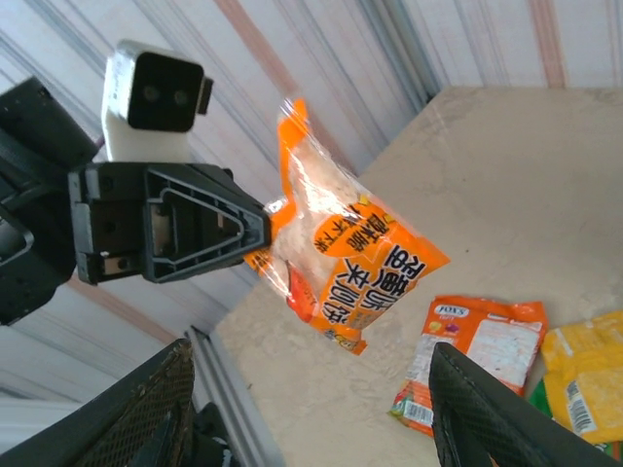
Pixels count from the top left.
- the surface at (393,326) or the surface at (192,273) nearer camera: the surface at (192,273)
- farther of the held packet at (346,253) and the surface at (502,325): the surface at (502,325)
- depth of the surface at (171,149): 0.23 metres
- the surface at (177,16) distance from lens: 0.62 metres
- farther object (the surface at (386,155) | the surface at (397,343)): the surface at (386,155)
